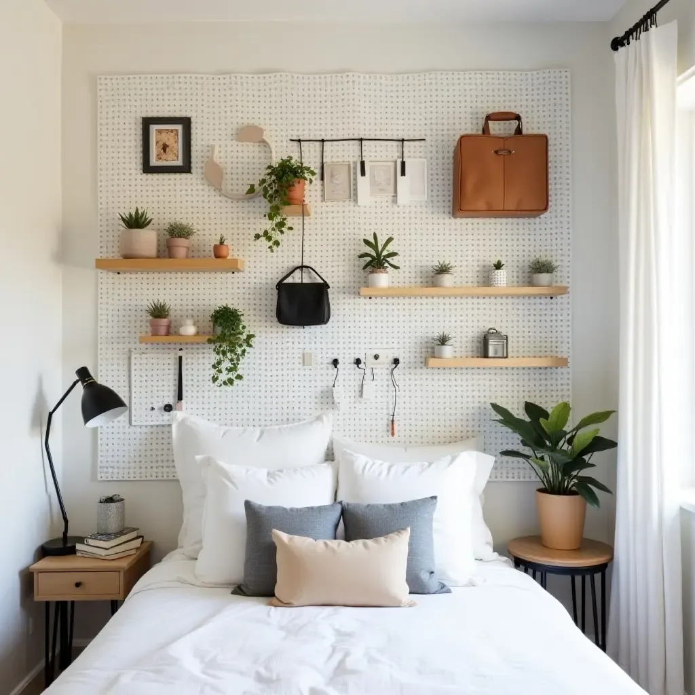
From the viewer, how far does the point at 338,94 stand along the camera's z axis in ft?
9.97

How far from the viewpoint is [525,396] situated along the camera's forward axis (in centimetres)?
304

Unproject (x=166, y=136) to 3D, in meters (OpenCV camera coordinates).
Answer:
(-0.85, -0.99, 3.05)

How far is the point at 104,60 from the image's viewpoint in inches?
120

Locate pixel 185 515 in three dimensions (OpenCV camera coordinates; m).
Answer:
(-0.71, 0.73, 2.85)

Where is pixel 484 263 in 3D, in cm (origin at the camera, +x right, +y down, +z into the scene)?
(64, -40, 305)

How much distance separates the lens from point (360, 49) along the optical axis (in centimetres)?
306

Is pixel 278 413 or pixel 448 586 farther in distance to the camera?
pixel 278 413

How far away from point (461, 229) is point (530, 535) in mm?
1462

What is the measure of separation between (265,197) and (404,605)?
178cm

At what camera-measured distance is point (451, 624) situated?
202 cm

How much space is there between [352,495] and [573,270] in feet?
4.85

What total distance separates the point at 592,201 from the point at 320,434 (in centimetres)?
166

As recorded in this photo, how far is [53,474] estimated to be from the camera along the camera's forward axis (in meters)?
2.83

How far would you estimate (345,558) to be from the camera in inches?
85.4

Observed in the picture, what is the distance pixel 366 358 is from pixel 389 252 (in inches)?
20.1

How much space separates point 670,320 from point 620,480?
686mm

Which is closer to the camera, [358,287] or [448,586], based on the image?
[448,586]

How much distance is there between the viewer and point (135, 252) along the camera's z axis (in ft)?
9.45

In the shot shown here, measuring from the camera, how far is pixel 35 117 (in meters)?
2.82
